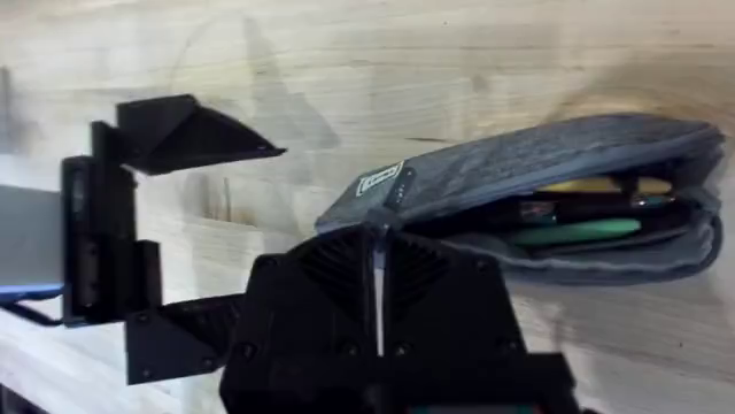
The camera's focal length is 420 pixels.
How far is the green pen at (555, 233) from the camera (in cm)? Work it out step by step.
Actual size ≈ 6.9 cm
Edges: (508, 239), (641, 225)
Apparent size = sqrt((641 - 508)^2 + (239 - 225)^2) = 134 px
Depth = focal length * actual size / apparent size = 420 * 6.9 / 134 = 21.6 cm
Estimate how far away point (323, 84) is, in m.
0.359
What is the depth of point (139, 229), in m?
0.501
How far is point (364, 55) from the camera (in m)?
0.338
